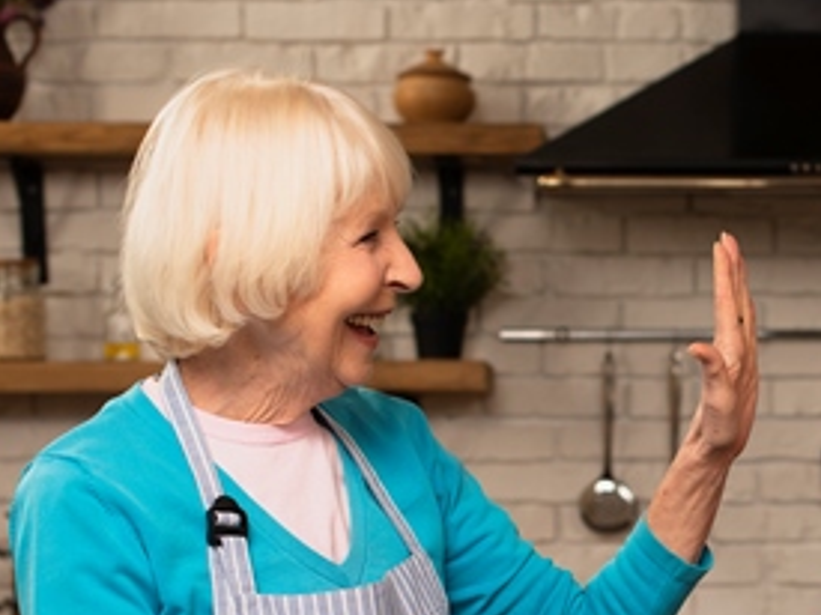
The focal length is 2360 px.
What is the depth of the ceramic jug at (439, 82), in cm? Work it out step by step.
Edge pixels: (392, 96), (475, 96)
Real size ≈ 15.3 cm
Size in pixels = 475 - 392 = 83 px
Depth = focal length × real size / size in pixels = 2360 × 15.3 / 83 = 435.0 cm
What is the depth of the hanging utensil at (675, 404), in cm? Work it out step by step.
Edge pixels: (674, 346), (674, 458)
Real size ≈ 21.4 cm
Size in pixels = 458 - 346 = 112 px
Depth = focal length × real size / size in pixels = 2360 × 21.4 / 112 = 450.9 cm
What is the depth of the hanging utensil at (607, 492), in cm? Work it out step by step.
Edge pixels: (603, 357), (631, 527)
Real size ≈ 33.3 cm
Size in pixels = √((631 - 603)² + (527 - 357)²) = 172 px
Depth = focal length × real size / size in pixels = 2360 × 33.3 / 172 = 456.9 cm
